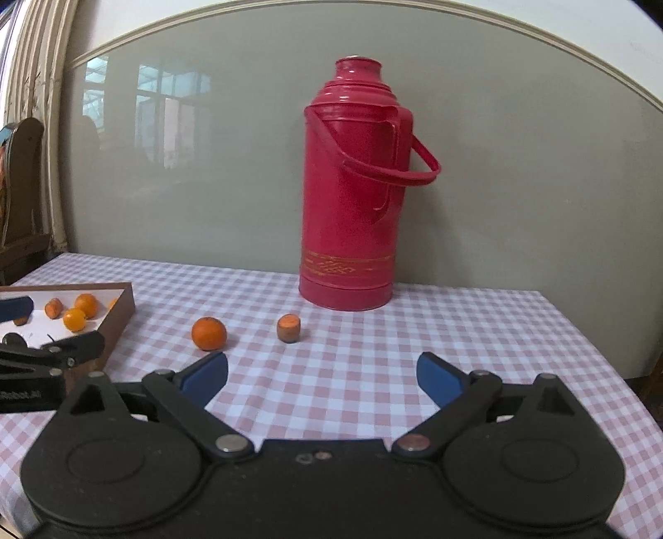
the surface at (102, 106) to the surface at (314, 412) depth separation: 25.2 cm
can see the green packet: false
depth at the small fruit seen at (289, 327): 35.6 cm
